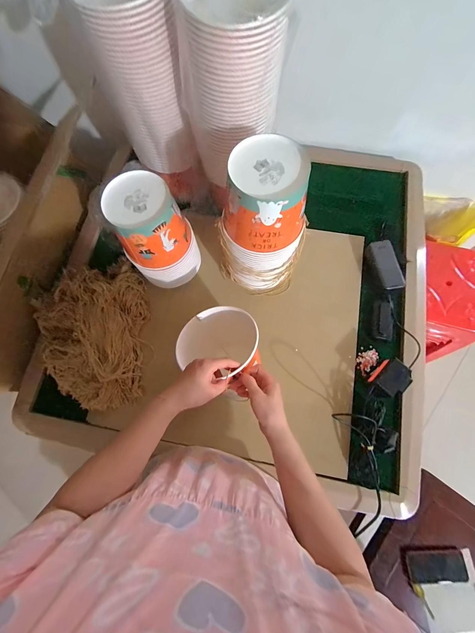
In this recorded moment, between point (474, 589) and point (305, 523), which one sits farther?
point (474, 589)

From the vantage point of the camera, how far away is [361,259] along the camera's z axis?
2.346 ft

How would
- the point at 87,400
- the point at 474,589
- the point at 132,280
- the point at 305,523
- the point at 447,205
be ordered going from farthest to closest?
the point at 447,205, the point at 474,589, the point at 132,280, the point at 87,400, the point at 305,523

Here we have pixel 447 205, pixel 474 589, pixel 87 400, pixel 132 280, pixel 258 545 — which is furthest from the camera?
pixel 447 205

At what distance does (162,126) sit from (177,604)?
72.8 centimetres

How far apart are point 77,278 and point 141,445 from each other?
468mm

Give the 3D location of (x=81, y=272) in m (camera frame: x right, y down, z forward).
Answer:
(-0.391, -0.110, 0.677)

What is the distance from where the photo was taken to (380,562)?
0.833 m

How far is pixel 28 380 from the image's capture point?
0.689 m

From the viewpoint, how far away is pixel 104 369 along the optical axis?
61.0 cm

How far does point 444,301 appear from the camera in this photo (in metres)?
0.876

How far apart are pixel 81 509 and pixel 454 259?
46.46 inches

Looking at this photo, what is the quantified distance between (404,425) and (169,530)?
54.0cm

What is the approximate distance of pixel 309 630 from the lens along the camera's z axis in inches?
8.80

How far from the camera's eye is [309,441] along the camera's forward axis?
57.9 centimetres

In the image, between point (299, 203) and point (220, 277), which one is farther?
point (220, 277)

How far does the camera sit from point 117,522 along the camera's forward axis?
29.0cm

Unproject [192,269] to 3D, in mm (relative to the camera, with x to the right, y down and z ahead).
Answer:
(-114, -121, 693)

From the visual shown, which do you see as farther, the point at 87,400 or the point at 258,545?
the point at 87,400

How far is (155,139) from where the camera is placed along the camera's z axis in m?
0.593

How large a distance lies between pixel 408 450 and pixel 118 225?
746 mm

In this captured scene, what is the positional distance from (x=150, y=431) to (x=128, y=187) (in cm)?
44.3

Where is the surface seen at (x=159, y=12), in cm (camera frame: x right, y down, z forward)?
(-12.0, -46.7, 41.7)
